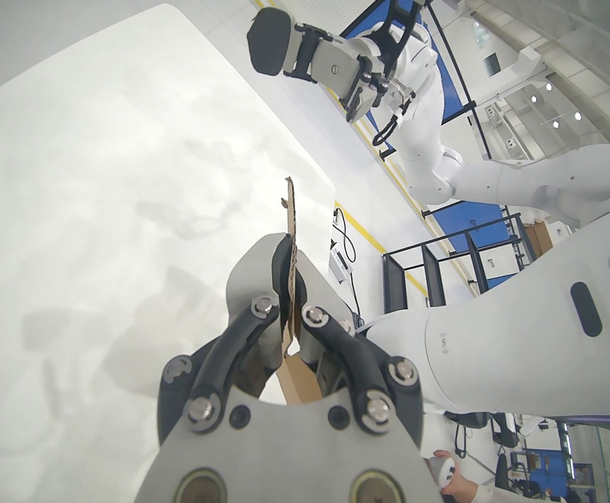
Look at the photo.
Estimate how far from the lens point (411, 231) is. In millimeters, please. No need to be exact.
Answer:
3174 millimeters
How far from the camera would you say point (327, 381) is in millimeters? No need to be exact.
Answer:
82 millimeters
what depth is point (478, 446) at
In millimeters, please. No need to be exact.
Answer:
2814 millimeters
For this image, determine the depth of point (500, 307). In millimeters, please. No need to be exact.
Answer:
390 millimeters
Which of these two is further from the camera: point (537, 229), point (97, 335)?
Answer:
point (537, 229)
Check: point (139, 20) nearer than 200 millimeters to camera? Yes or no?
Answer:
no
